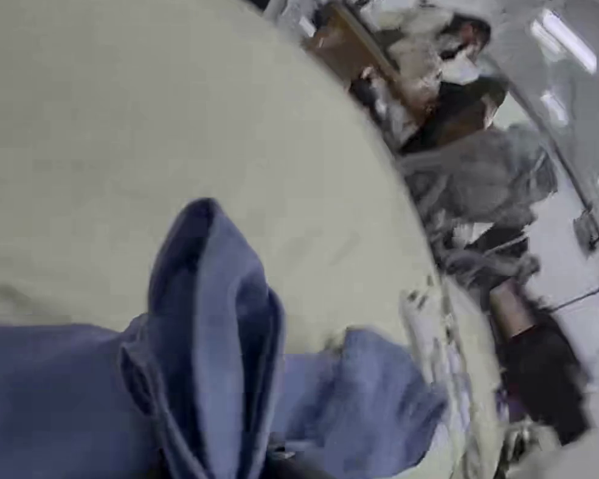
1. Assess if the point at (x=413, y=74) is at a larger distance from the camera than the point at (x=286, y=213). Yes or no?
Yes.
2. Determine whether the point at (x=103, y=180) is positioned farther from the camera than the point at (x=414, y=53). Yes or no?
No.
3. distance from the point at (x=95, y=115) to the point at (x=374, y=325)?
Estimated: 38.7 cm.
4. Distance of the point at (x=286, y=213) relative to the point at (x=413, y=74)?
Around 147.8 cm.
